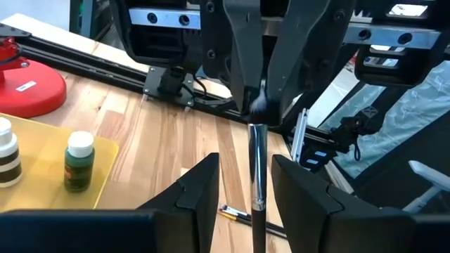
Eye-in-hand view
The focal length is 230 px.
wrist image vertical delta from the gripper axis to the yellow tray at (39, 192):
down: 13.4 cm
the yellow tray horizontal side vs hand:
left
